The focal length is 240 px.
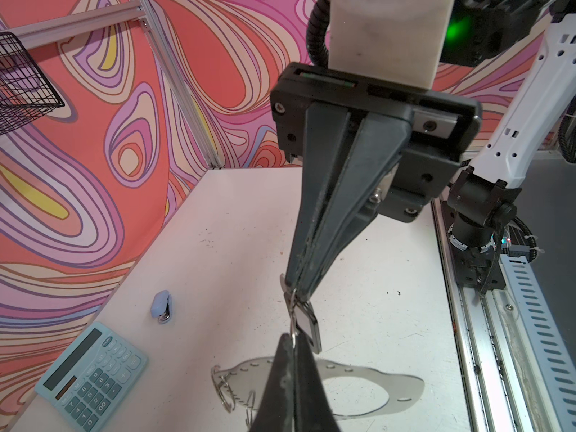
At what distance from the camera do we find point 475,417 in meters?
0.308

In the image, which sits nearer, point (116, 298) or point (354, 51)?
point (354, 51)

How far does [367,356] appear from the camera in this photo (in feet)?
1.248

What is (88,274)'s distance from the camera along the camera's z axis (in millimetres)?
568

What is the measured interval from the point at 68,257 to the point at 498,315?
2.700ft

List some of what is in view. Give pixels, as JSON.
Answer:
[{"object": "silver key", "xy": [317, 336]}]

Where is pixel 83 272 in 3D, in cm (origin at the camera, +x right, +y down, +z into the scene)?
(-46.4, 12.0, 55.8)

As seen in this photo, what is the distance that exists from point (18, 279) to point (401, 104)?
0.675 m

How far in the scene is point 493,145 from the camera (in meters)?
0.358

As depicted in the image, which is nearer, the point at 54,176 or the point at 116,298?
the point at 54,176

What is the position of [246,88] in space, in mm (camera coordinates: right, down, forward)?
(-123, -356, 716)

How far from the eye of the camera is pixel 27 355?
1.558ft

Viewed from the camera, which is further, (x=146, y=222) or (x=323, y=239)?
(x=146, y=222)

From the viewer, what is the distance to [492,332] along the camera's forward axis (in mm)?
365

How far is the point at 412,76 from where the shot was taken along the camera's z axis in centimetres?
11.1

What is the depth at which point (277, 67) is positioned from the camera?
65.2 centimetres

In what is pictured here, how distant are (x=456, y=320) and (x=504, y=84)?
51.7 cm

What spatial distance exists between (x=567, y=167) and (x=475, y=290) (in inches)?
15.83
